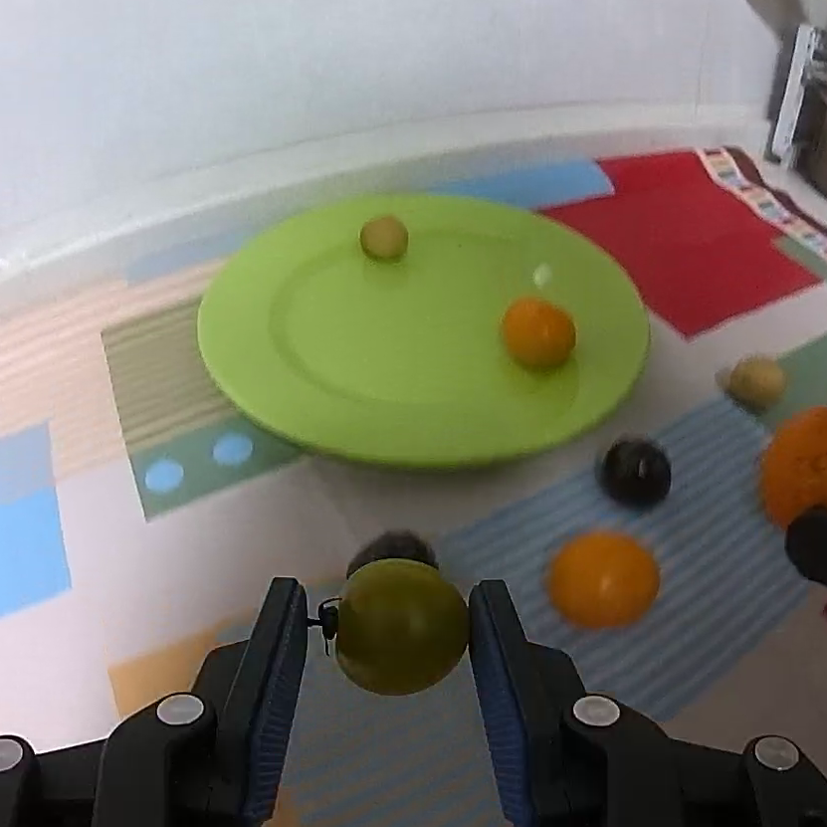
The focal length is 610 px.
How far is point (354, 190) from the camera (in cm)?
35.5
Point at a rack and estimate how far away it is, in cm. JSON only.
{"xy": [800, 81], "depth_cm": 41.9}
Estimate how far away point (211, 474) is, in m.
0.24
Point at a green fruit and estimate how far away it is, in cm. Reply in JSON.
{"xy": [403, 633], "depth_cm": 10.8}
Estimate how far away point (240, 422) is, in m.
0.26
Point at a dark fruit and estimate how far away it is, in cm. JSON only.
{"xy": [634, 471], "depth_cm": 21.0}
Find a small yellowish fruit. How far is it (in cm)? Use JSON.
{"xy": [383, 237], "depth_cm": 32.3}
